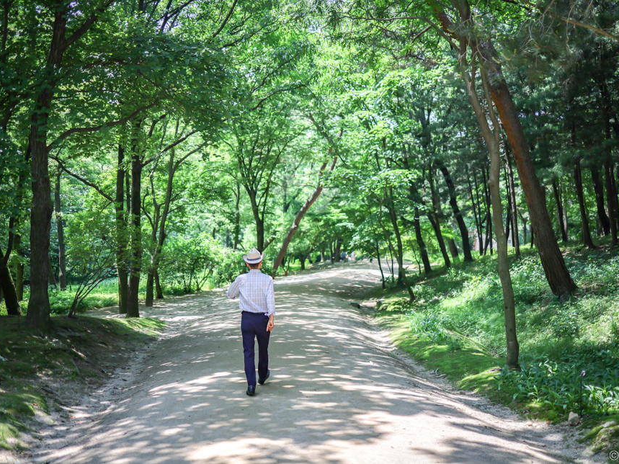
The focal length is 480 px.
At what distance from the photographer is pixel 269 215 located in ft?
114

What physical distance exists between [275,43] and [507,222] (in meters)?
15.4

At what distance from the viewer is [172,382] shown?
729cm

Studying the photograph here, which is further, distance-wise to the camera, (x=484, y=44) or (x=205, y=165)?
(x=205, y=165)

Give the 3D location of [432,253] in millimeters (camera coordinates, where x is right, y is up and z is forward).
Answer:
(9912, -1710, 38108)

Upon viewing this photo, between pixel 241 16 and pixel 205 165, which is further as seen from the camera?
pixel 205 165

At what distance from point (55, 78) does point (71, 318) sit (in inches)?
208

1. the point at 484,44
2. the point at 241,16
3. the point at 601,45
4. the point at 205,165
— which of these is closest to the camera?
the point at 484,44

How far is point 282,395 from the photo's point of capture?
6102 mm

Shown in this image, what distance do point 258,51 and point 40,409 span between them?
518 inches

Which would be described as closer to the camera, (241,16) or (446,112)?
(241,16)

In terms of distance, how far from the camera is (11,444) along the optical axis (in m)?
5.12

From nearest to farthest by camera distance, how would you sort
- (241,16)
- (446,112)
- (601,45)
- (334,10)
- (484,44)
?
(484,44) < (334,10) < (601,45) < (241,16) < (446,112)

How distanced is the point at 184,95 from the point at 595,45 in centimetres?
1073

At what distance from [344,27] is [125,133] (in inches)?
249

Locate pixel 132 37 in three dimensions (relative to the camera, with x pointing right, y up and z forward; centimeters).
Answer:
(-349, 384, 944)

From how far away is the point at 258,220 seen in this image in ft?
81.2

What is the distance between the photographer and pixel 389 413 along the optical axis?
537 centimetres

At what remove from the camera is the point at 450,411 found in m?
5.80

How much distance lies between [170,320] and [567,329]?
12.0 meters

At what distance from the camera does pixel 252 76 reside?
1640 cm

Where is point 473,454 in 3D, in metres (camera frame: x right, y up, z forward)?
(1.47, -1.99, 4.23)

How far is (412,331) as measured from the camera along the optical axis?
12088mm
